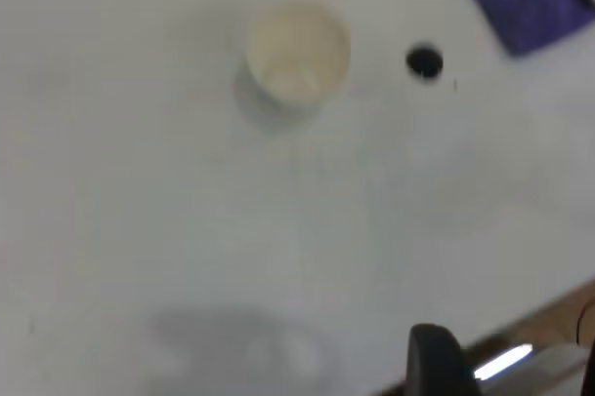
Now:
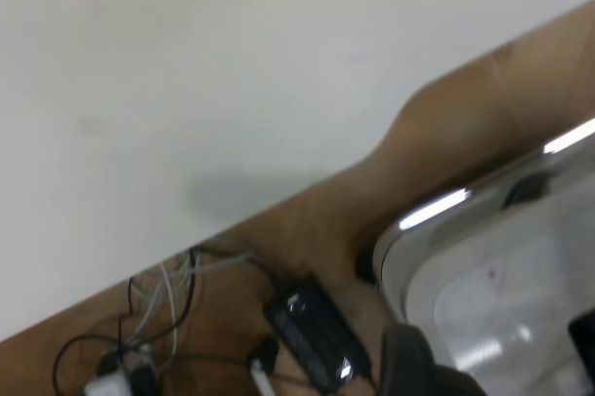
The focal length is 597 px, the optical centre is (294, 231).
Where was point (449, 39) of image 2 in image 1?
[371, 378]
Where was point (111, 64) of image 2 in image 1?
out of view
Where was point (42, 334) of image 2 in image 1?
out of view
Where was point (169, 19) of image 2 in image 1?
[182, 371]
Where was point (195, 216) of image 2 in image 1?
out of view
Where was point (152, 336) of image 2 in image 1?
out of view
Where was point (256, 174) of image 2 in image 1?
out of view
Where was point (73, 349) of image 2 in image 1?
out of view
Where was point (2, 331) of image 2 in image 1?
out of view
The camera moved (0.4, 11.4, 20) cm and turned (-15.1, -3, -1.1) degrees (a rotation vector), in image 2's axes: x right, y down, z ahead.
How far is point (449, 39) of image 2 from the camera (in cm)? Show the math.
In image 1: (371, 378)
Lens distortion: small
Without the rotation = (371, 378) rotated by (15.1, 3, 1.1) degrees = (399, 220)
Parallax in y = 220 - 39 = 181 px
Pixels from centre = 220 - 231 = -11 px
Depth = (focal length * move down - pixels from centre * move ahead) / parallax = (597 * 11.4 - (-11) * 20) / 181 = (6805.8 - (-220)) / 181 = 7025.8 / 181 = 38.8 cm
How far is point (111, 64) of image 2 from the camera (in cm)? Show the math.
In image 1: out of view, so can't triangulate
Depth ≈ 38.6 cm
